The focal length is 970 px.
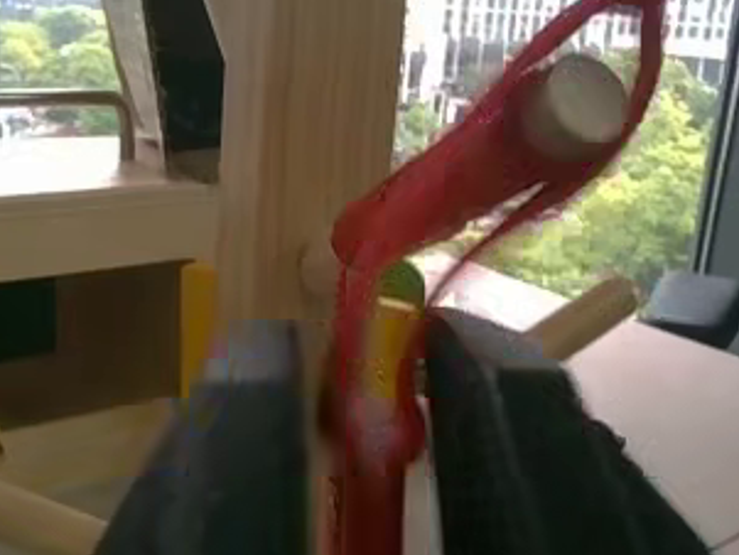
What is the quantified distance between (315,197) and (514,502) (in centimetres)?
6.0

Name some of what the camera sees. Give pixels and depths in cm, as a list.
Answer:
- red keychain (465, 182): 10.1 cm

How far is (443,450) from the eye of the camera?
0.283ft

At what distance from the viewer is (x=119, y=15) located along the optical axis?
372 millimetres

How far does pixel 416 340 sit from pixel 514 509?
0.041 meters

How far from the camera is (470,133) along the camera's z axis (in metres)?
0.102

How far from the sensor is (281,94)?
115 mm

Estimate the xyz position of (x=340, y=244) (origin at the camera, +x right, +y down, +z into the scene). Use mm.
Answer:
(-4, -4, 121)

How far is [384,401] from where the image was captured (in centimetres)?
11.1

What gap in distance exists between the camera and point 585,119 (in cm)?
9.3

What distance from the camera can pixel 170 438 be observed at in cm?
7.8

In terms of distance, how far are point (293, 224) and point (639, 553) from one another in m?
0.065

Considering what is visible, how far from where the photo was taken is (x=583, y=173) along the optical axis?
0.093m

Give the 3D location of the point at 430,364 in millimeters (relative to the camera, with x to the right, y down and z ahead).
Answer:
(6, 9, 101)
